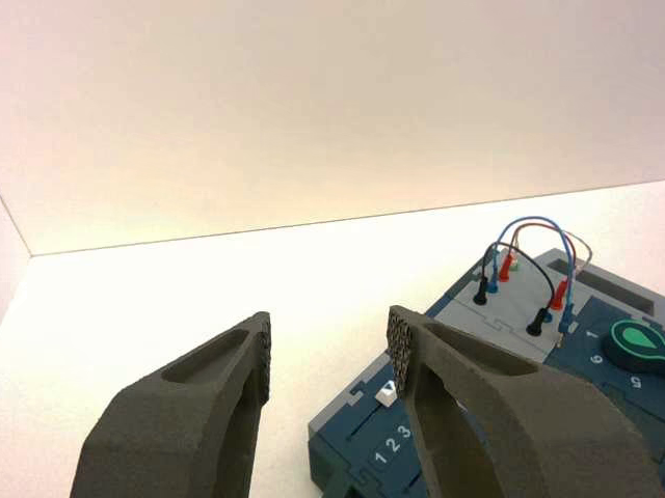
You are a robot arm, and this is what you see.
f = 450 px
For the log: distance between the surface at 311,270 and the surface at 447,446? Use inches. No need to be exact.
Around 21 inches.
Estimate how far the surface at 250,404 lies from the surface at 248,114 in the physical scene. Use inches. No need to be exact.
Around 21 inches.
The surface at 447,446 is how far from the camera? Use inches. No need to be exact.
Around 4 inches.
